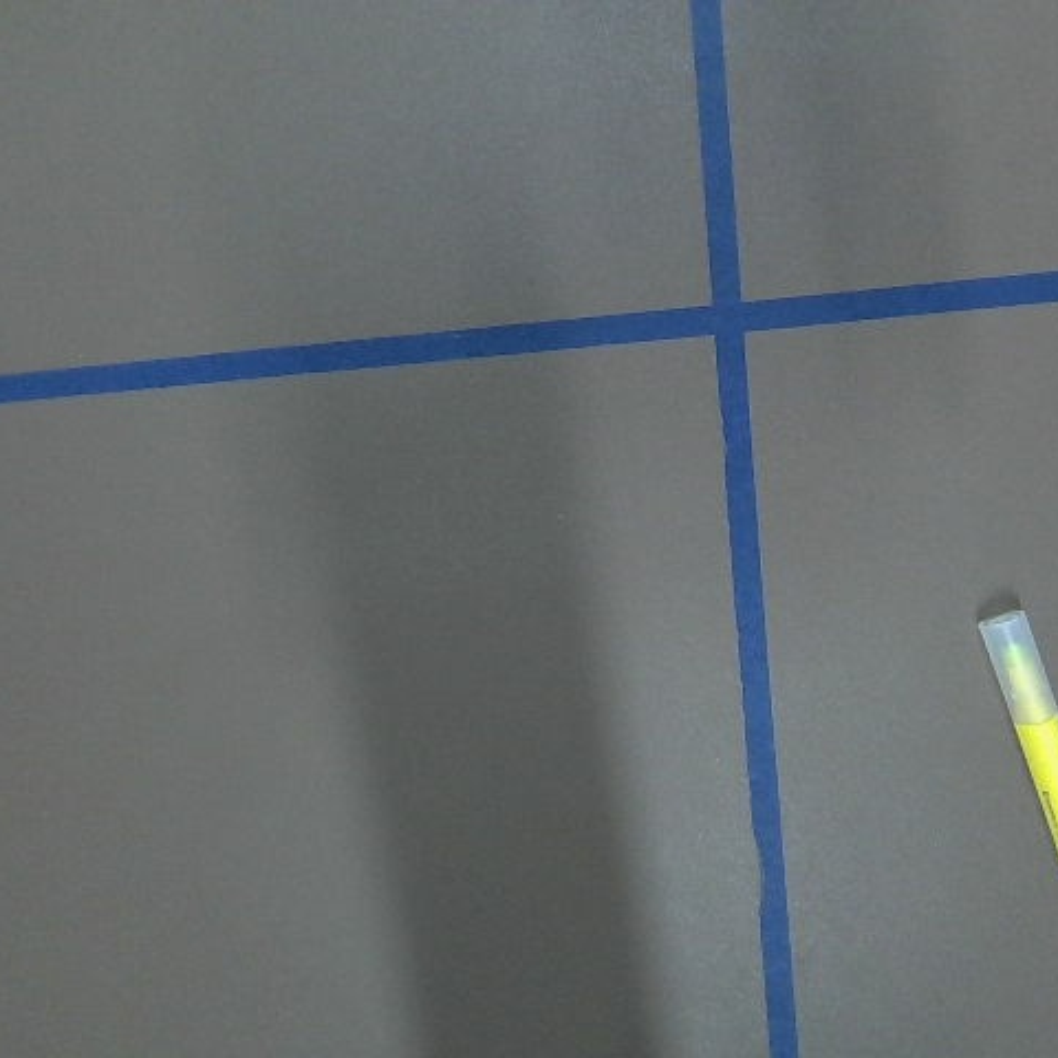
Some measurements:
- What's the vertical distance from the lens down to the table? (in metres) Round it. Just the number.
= 0.35
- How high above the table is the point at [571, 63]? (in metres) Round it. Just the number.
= 0.00
